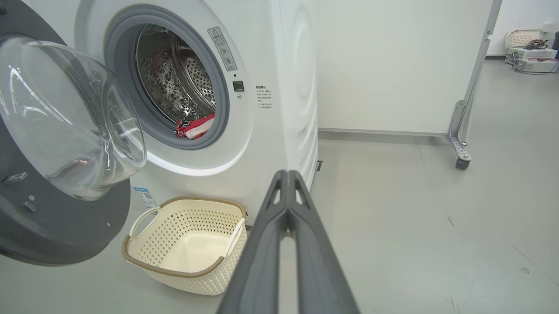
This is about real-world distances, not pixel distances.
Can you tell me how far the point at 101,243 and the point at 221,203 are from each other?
0.863ft

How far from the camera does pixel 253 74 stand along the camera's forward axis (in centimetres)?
35.9

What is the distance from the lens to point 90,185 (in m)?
0.315

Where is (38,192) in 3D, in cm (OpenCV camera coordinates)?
(-26.9, 4.1, 23.0)

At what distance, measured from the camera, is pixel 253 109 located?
39.7 centimetres

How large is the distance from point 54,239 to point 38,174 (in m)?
0.079

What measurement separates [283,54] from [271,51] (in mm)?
36

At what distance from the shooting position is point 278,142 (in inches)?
16.62

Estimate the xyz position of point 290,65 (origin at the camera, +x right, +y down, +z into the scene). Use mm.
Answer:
(23, -167, 396)

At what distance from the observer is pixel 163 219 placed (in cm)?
55.6

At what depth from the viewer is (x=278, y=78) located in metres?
0.353

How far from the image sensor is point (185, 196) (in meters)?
0.576

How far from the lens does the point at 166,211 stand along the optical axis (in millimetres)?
566

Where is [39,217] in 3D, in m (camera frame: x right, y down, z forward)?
(-0.257, 0.067, 0.221)

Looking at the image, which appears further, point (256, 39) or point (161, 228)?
point (161, 228)

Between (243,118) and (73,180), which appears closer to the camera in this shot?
(73,180)

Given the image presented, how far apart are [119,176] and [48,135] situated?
11.3 centimetres

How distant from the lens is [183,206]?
580 mm

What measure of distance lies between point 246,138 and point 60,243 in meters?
0.309

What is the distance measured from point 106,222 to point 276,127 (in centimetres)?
32.1
